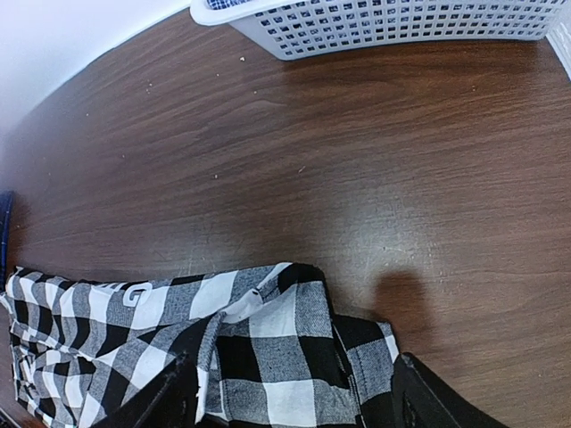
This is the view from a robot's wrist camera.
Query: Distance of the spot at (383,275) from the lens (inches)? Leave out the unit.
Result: 8.1
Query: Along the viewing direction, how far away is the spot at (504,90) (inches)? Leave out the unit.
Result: 7.9
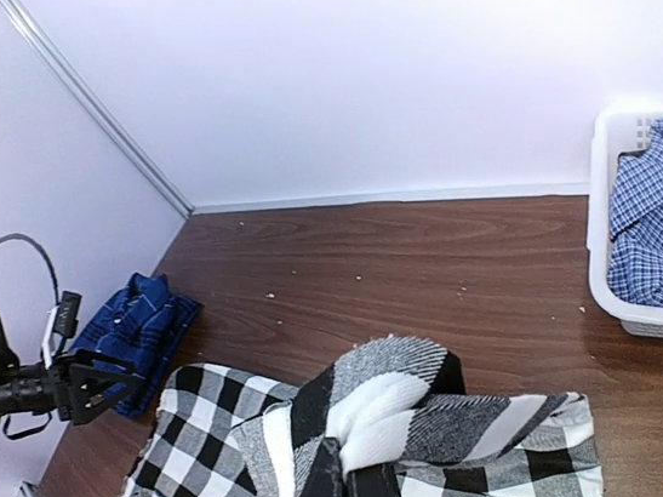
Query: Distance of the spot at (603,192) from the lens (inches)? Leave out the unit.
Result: 12.2
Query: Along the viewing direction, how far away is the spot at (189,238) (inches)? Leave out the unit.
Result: 32.2
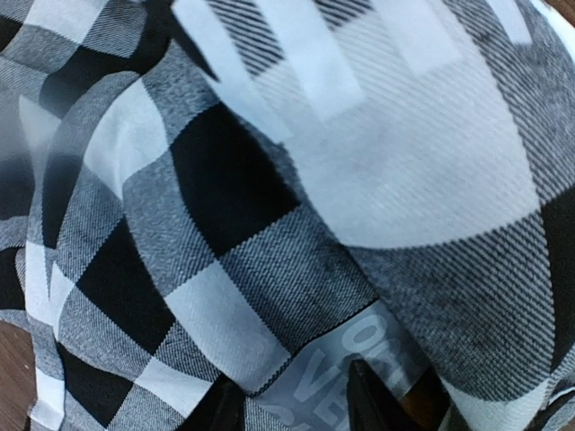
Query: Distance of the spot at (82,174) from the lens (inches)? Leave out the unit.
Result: 3.5
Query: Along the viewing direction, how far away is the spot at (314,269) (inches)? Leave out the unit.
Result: 3.2
